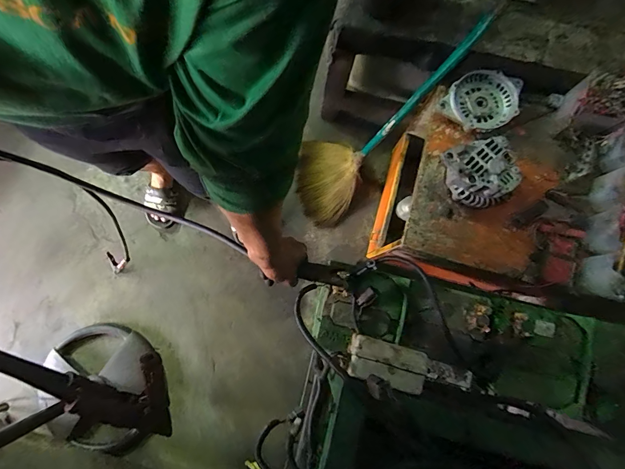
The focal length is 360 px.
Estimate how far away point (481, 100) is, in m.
0.779
